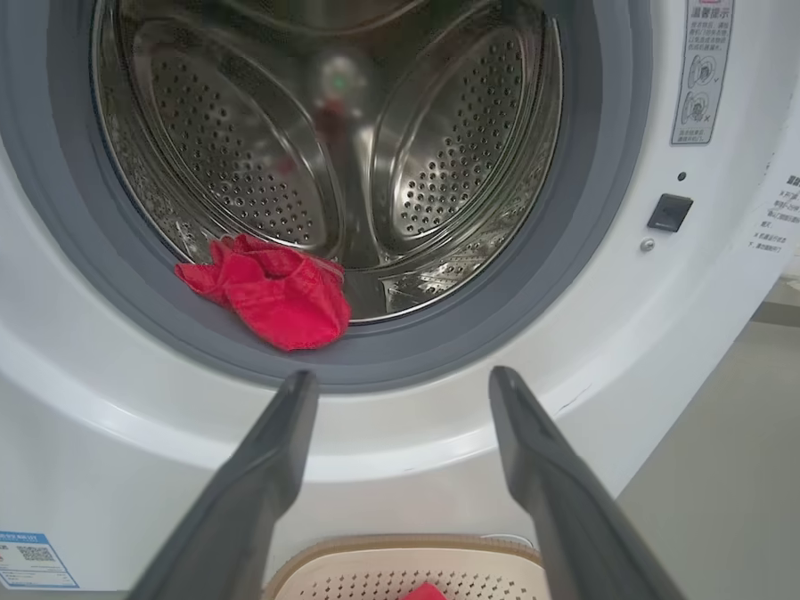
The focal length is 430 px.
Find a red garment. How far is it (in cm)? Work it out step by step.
Pixel: (269, 281)
Edge pixels: (187, 263), (348, 320)
Apparent size = √((348 − 187)² + (320 − 263)²) = 171 px
Actual size ≈ 12.9 cm
Distance from the camera = focal length × actual size / apparent size = 430 × 12.9 / 171 = 32.4 cm
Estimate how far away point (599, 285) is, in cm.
29.9
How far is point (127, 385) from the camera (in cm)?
29.9
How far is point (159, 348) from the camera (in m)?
0.288
